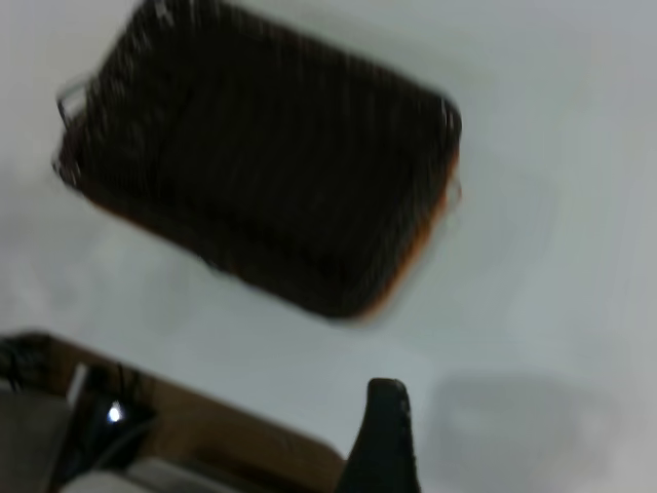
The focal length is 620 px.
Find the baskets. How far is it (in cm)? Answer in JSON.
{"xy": [267, 175], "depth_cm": 62.7}
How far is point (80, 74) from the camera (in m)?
0.708
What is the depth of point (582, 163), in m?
0.605
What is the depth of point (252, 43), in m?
0.580
